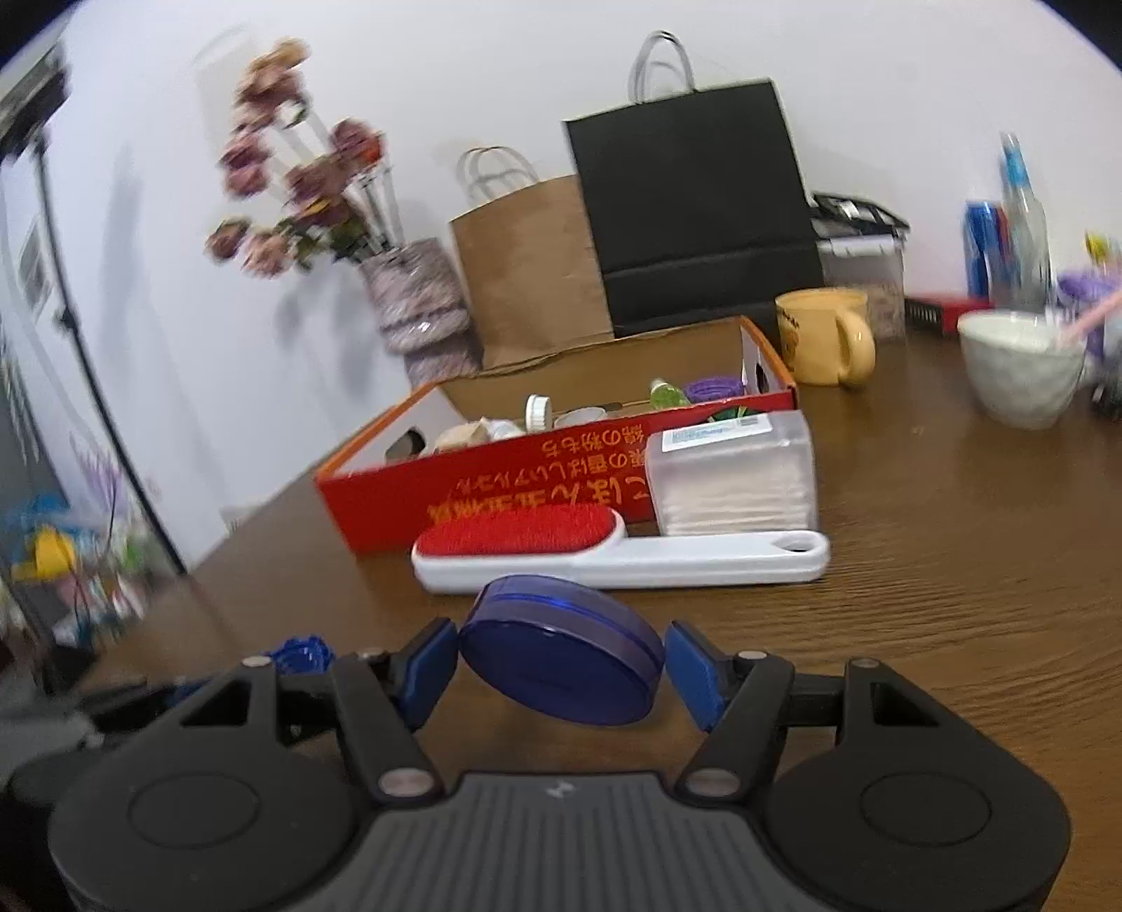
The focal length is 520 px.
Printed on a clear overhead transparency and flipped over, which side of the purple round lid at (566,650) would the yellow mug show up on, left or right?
left
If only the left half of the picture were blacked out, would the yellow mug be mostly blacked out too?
no
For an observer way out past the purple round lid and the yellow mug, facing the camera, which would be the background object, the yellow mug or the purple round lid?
the purple round lid
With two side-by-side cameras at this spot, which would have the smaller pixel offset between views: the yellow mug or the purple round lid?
the yellow mug
